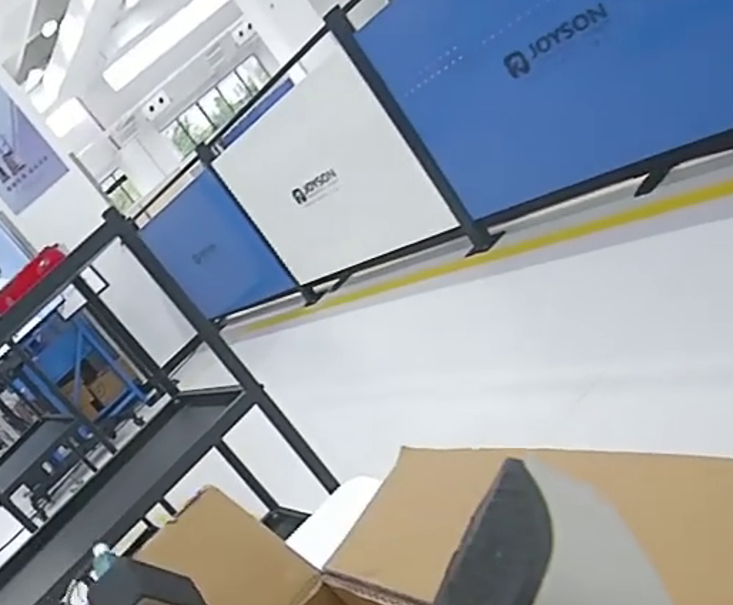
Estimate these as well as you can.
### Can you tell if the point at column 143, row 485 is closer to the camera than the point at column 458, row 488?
nope

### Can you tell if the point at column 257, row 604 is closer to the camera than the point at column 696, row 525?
nope

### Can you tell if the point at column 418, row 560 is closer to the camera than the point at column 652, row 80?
yep

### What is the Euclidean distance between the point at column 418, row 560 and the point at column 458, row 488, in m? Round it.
~0.06 m

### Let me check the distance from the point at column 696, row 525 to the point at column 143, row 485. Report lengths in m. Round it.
~0.80 m

